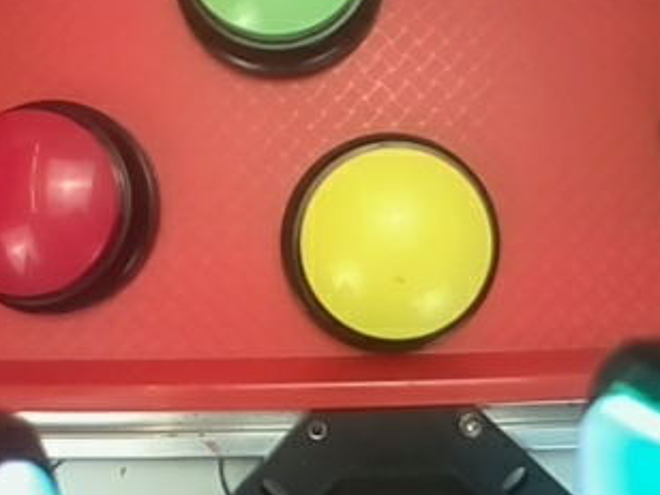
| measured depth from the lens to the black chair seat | not in view |
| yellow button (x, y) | column 393, row 241 |
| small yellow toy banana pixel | not in frame |
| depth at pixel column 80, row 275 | 10.2 inches |
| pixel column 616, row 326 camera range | 11.5 inches |
